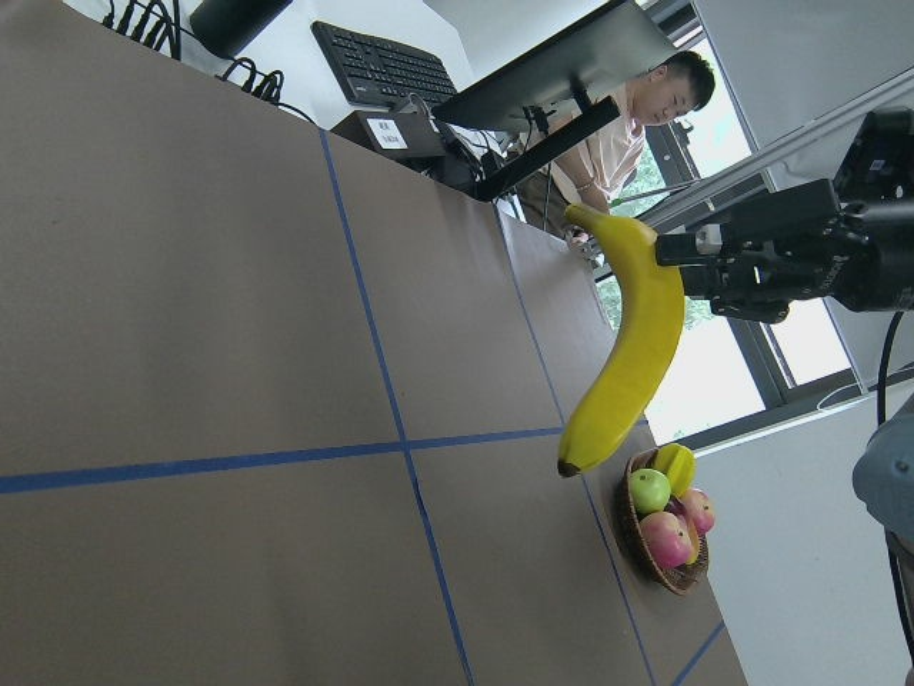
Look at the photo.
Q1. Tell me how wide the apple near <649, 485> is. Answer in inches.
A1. 2.3 inches

